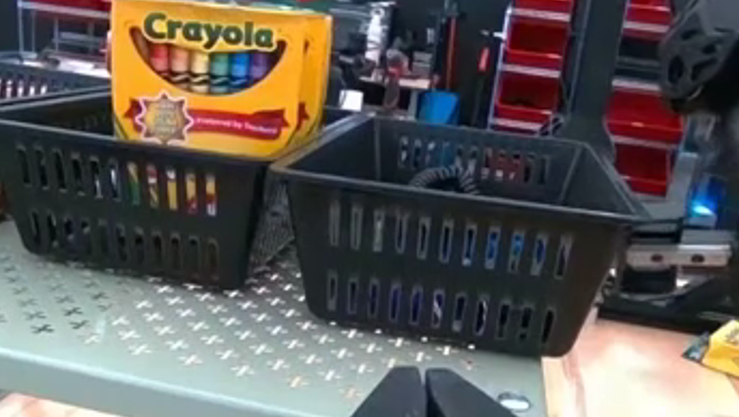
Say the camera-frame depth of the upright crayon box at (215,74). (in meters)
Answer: 0.273 m
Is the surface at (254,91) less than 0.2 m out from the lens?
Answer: no
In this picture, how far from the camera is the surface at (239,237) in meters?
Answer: 0.236 m
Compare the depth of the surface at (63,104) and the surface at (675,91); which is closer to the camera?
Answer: the surface at (63,104)
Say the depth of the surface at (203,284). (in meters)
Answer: 0.248 m
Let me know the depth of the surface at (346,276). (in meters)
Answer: 0.218 m
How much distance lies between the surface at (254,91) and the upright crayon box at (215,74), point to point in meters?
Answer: 0.016 m
